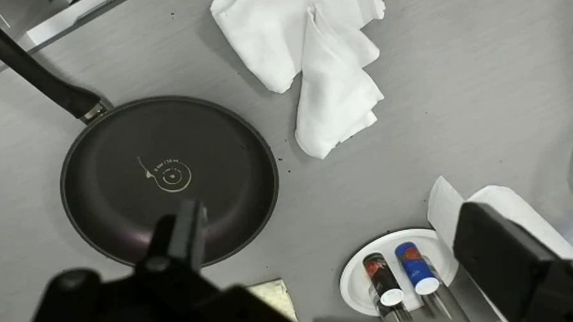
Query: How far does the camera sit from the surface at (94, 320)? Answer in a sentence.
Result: In this image, the depth of the surface at (94, 320) is roughly 9.0 centimetres.
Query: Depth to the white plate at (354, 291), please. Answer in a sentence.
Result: In this image, the depth of the white plate at (354, 291) is roughly 89.6 centimetres.
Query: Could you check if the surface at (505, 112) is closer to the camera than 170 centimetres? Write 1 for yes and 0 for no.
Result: 1
